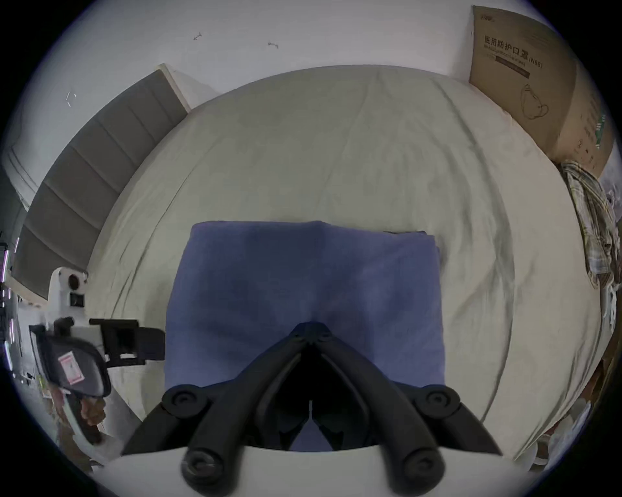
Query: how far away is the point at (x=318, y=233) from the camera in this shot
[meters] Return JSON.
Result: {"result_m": 0.130}
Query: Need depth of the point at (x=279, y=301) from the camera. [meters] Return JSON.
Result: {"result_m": 0.120}
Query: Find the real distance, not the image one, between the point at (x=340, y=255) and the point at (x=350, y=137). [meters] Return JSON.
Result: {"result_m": 0.198}
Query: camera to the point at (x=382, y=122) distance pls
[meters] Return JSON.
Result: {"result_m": 0.238}
